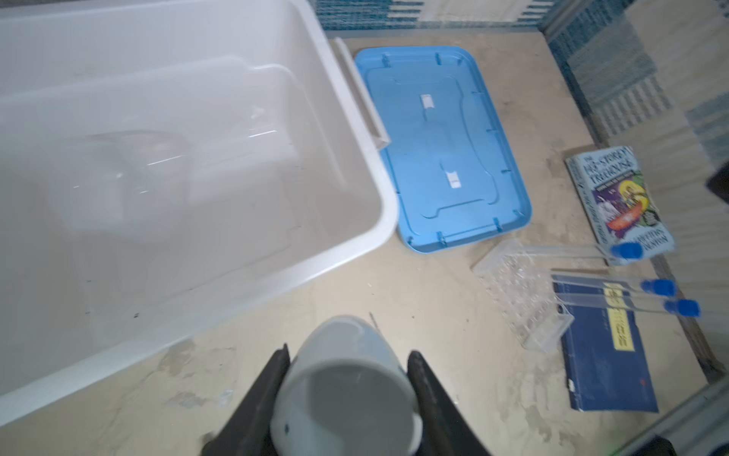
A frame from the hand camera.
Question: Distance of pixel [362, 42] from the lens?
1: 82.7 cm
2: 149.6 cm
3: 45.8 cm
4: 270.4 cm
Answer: 3

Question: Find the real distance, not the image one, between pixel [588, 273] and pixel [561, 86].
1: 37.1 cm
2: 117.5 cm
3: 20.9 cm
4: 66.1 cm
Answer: 1

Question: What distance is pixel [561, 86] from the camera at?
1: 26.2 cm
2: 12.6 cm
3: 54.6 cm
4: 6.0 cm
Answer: 3

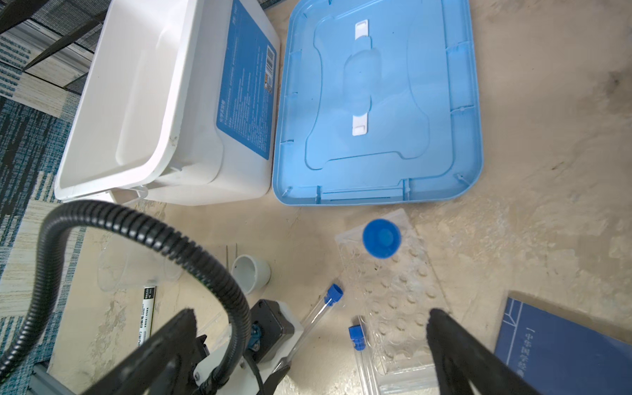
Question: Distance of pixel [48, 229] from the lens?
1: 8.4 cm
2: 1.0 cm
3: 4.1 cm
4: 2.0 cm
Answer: 1

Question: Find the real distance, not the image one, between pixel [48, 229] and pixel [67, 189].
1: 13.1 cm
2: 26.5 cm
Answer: 2

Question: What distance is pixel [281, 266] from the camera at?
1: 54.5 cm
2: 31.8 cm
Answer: 2

